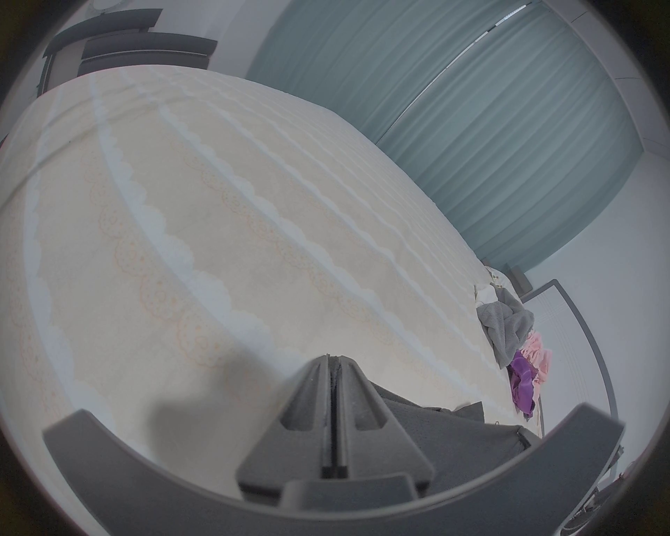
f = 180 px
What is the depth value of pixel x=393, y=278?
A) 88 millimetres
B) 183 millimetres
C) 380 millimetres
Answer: B)
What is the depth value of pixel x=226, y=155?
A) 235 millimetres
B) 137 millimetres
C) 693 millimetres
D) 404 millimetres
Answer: B)
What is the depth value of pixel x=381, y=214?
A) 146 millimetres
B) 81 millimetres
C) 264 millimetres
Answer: C)
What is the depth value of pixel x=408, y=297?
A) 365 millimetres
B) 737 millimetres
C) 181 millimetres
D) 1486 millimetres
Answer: C)
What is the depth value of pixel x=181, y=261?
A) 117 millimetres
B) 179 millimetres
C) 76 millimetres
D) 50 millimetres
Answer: C)
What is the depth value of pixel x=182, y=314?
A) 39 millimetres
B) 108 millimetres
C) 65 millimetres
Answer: C)
